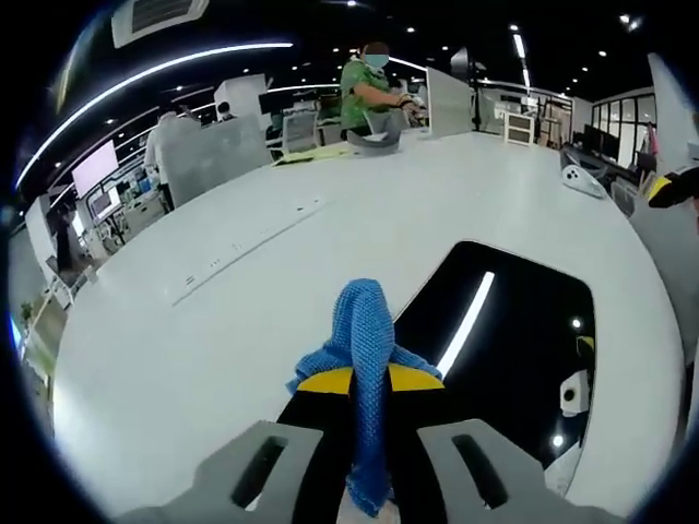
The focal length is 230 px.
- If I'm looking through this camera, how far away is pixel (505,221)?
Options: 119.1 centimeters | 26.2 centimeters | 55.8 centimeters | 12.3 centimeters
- 26.2 centimeters
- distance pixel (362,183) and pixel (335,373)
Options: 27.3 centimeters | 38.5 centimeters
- 38.5 centimeters
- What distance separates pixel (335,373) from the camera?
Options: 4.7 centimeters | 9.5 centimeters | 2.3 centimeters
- 9.5 centimeters
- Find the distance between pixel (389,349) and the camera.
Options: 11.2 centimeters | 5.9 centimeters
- 11.2 centimeters
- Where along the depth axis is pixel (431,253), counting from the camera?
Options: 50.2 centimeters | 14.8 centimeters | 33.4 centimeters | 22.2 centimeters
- 22.2 centimeters
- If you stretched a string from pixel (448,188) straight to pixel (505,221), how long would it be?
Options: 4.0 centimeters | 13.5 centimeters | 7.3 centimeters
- 13.5 centimeters
